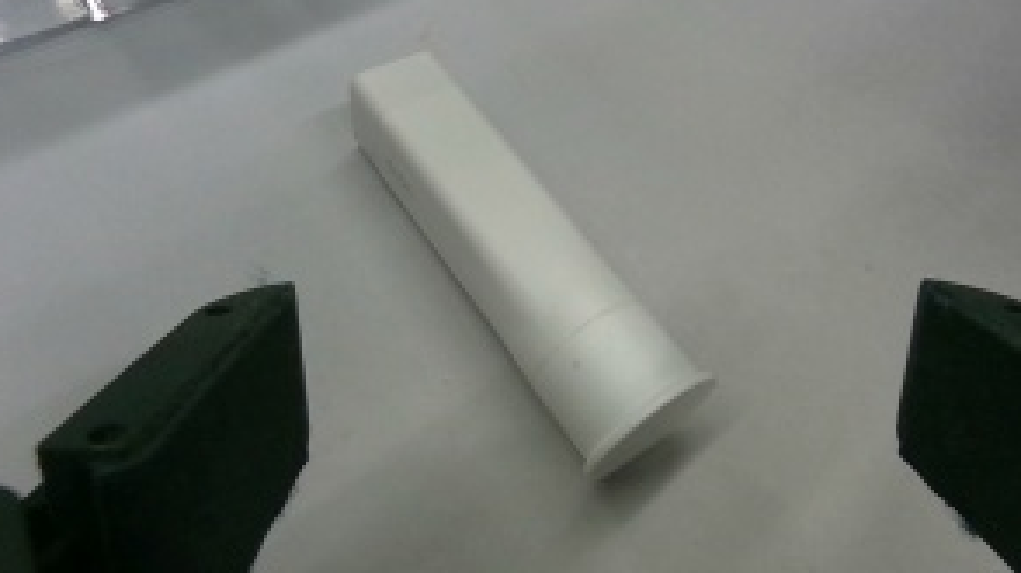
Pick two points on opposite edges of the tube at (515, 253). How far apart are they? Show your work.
Actual size ≈ 2.4 cm
Edges: (463, 290), (568, 216)
Size in the image = √((568 - 463)² + (290 - 216)²) = 128 px
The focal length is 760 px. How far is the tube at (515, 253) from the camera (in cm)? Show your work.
Distance = focal length × actual size / size in the image = 760 × 2.4 / 128 = 14.2 cm
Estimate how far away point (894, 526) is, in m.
0.138
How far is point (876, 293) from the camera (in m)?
0.166
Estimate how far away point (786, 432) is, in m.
0.145
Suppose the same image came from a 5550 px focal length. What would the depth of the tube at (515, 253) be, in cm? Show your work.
Distance = focal length × actual size / size in the image = 5550 × 2.4 / 128 = 104.1 cm
